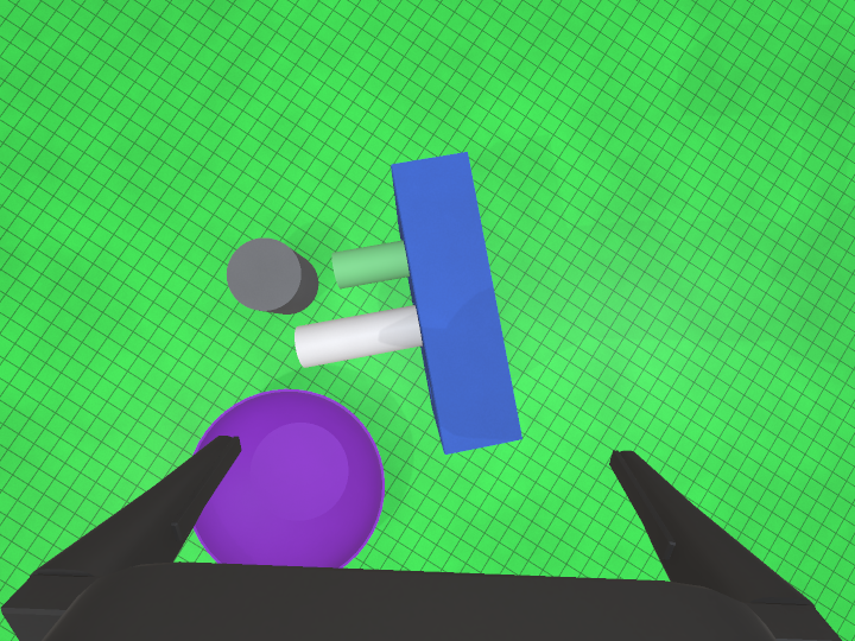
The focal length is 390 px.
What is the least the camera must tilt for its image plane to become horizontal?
3 deg
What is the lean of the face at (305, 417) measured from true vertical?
56 deg
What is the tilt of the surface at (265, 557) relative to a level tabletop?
48 deg
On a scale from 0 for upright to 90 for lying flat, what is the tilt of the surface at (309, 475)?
90 deg
